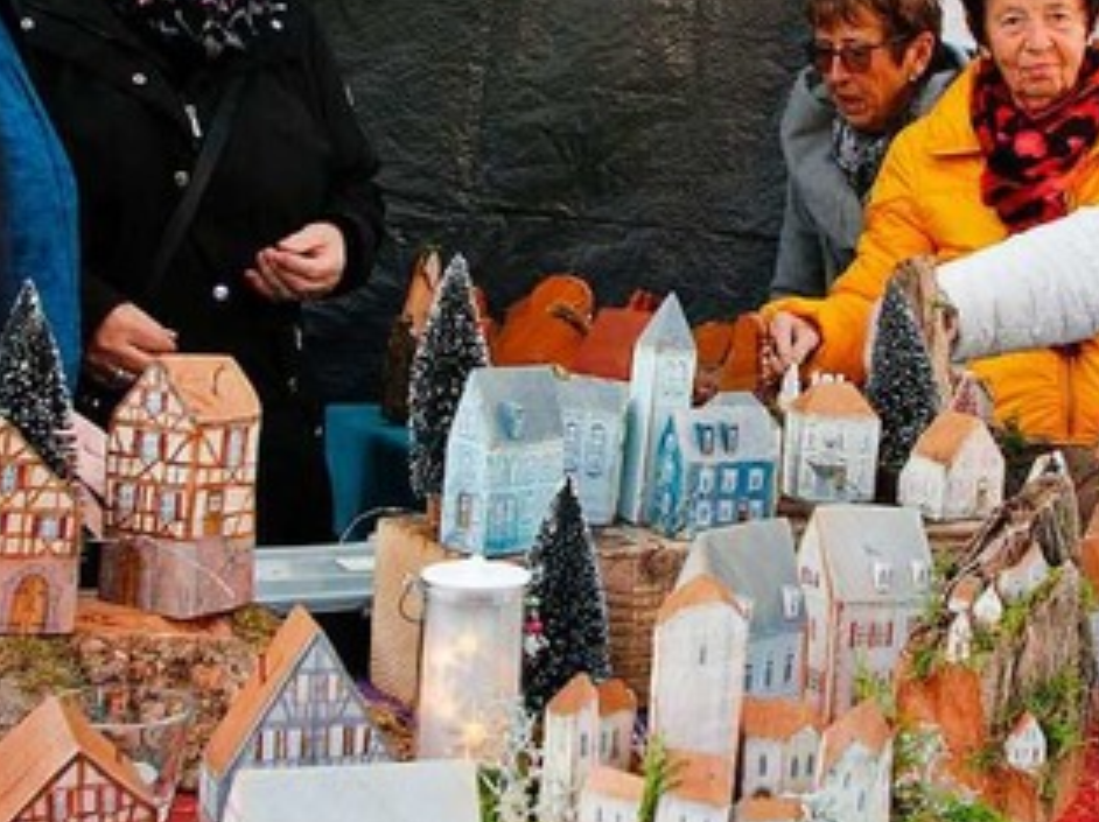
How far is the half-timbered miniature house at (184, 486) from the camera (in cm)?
150.5
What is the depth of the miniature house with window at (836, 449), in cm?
189.9
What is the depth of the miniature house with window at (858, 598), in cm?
155.8
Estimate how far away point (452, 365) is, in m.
1.778
